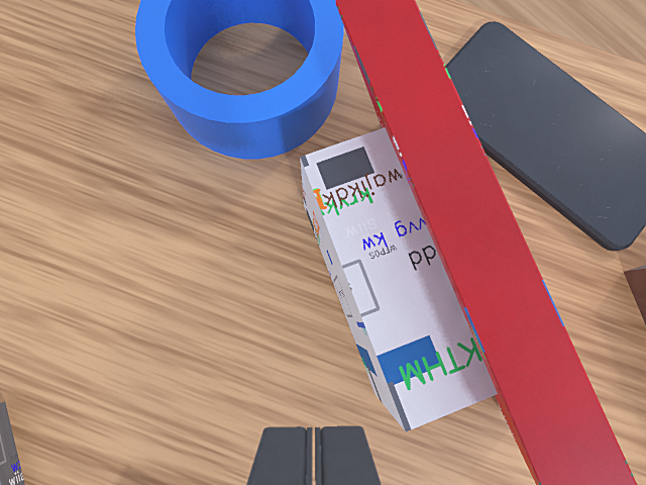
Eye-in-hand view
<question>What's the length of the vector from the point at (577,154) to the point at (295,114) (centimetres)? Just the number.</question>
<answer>16.8</answer>
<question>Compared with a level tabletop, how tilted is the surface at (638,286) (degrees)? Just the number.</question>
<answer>90</answer>
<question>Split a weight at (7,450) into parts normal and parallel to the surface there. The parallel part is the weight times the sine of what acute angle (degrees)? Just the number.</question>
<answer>90</answer>
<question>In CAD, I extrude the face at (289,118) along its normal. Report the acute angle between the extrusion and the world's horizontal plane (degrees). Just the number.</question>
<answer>0</answer>
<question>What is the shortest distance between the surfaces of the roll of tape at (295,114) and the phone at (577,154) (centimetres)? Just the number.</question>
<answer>5.3</answer>
